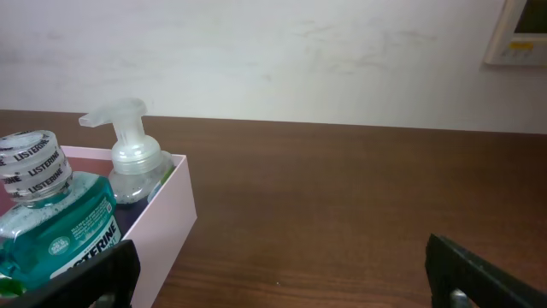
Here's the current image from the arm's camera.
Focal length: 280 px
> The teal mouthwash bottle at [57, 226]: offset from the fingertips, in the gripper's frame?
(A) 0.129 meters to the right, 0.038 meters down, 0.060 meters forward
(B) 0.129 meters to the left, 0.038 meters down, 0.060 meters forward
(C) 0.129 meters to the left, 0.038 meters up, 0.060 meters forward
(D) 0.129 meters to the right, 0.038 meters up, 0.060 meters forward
B
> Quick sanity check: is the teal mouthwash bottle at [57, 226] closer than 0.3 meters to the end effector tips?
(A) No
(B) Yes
B
